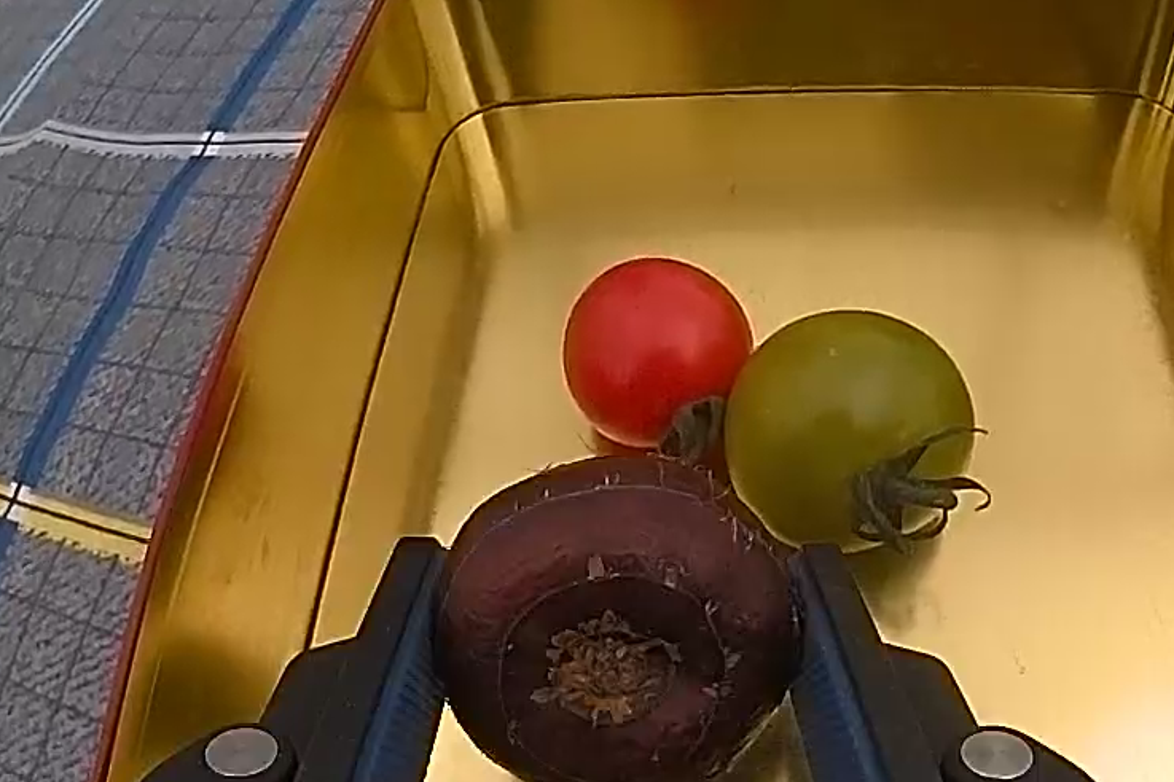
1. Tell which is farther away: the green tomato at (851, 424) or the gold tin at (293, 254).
the gold tin
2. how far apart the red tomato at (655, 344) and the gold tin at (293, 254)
about 2.4 inches
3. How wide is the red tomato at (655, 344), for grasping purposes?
about 1.2 inches
